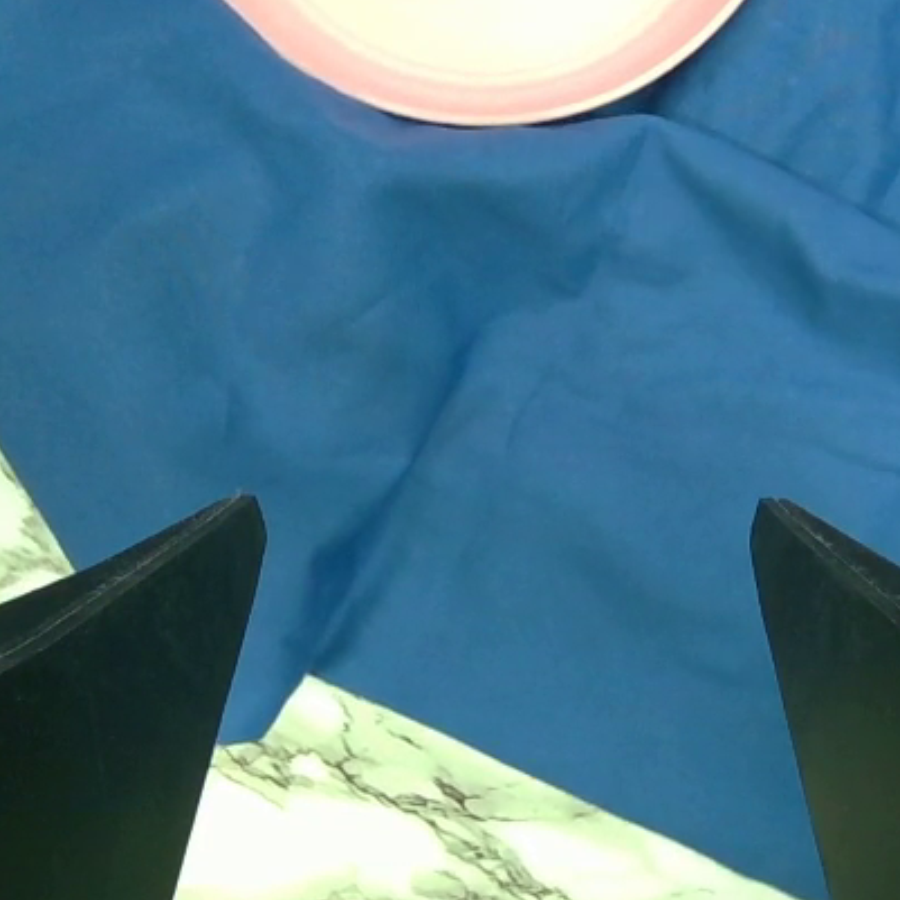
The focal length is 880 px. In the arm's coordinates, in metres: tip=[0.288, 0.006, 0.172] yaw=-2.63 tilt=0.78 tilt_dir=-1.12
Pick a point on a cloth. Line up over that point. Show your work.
Cloth: at (508, 371)
Where the gripper would land: (496, 422)
Error right in the picture ≈ 0.004 m
Error up in the picture ≈ 0.017 m
Picture right, in the arm's axes = (cos(yaw), sin(yaw)) = (cos(-2.63), sin(-2.63)) = (-0.872, -0.490)
Picture up, in the arm's axes = (-sin(yaw), cos(yaw)) = (0.490, -0.872)
Move = error right × picture right + error up × picture up = 0.004 × (-0.872, -0.490) + 0.017 × (0.490, -0.872) = (0.005, -0.017) m
Goal = tip + move = (0.288, 0.006) + (0.005, -0.017) = (0.293, -0.011) m
Distance to move = √(0.005² + (-0.017)²) = 0.018 m
Already lined up (within 0.02 m)? 0.018 < 0.02, so yes
